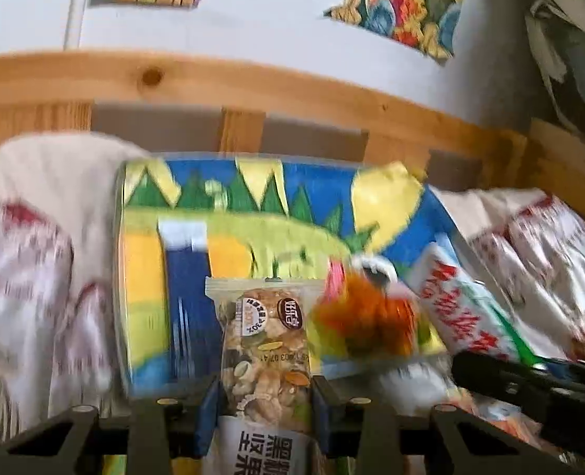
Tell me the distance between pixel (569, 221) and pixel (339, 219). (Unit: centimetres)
About 34.5 centimetres
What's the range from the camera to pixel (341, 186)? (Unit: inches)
About 18.2 inches
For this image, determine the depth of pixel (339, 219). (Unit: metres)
About 0.429 metres
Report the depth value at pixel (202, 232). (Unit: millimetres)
About 352 millimetres
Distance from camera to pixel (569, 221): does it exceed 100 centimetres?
No
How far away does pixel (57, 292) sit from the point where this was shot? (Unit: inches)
About 9.1 inches
